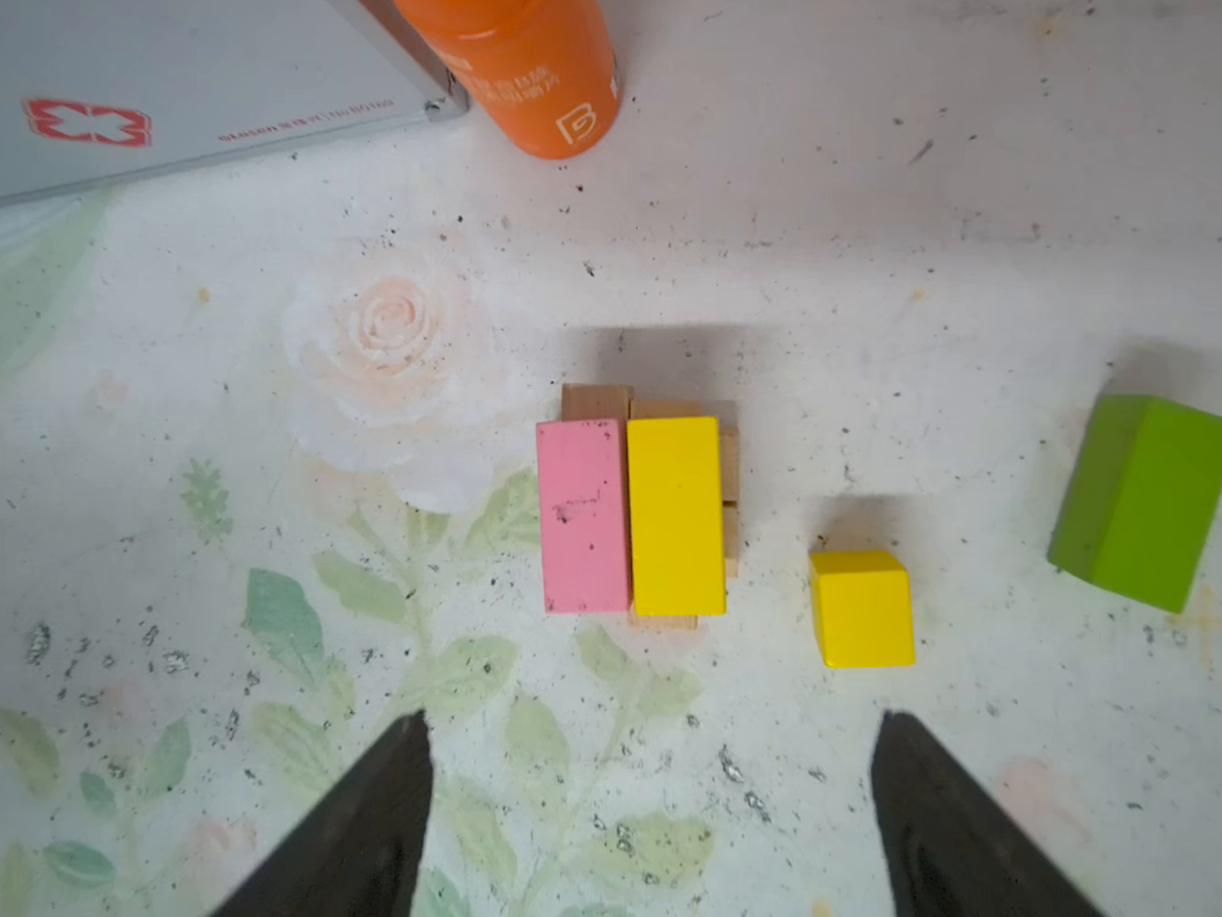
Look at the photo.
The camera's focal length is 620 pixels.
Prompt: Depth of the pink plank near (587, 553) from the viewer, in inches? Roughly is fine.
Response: 8in

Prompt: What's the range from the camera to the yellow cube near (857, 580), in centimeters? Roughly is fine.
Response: 21cm

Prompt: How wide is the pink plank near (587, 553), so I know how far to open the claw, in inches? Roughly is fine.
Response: 1in

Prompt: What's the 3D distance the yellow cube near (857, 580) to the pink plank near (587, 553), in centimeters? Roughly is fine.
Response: 9cm

